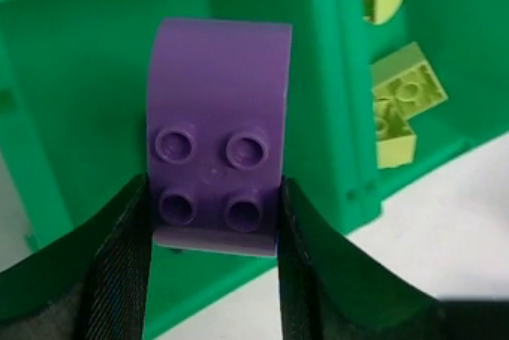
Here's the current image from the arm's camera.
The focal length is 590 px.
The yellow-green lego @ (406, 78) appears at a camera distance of 0.313 m.
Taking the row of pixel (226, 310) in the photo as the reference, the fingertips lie above it.
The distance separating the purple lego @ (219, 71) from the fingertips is 0.032 m.
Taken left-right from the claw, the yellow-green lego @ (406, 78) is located 0.094 m to the right.
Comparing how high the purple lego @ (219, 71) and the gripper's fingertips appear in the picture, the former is higher.
